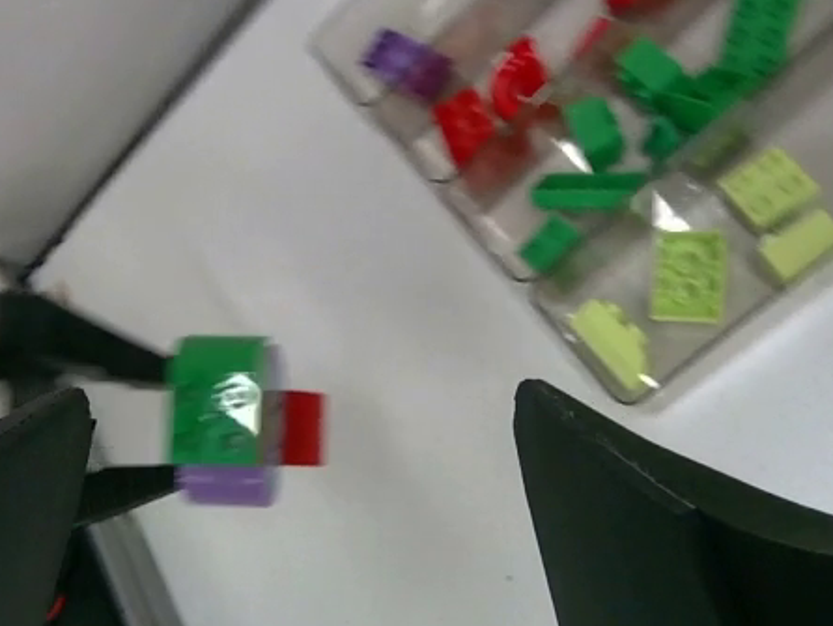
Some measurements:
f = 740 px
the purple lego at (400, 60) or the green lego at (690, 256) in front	green lego
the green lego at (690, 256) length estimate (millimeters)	47
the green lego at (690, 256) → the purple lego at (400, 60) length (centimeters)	23.1
